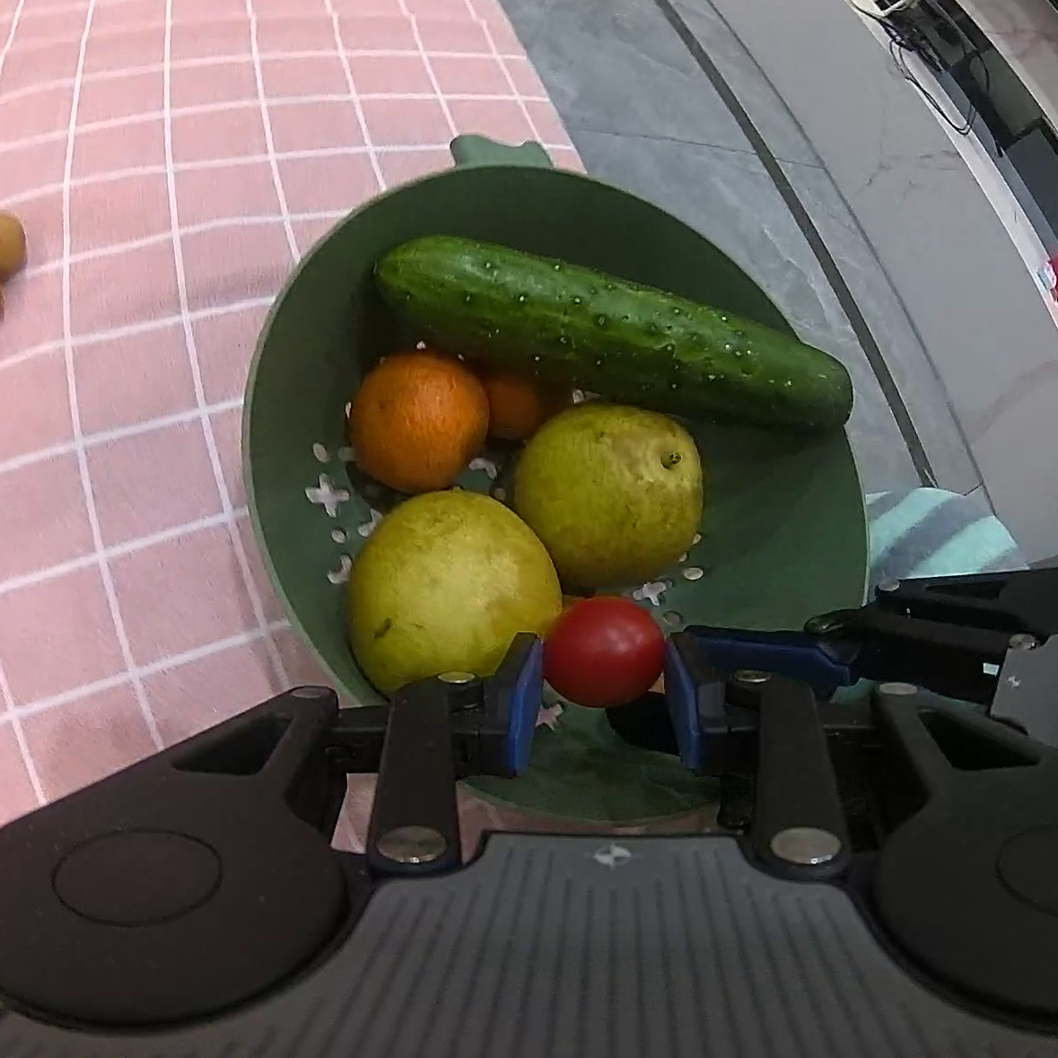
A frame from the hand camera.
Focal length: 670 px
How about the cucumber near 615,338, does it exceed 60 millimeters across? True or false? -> False
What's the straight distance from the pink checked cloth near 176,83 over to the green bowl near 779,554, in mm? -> Approx. 339 millimeters
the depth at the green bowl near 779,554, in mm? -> Approx. 243 millimeters
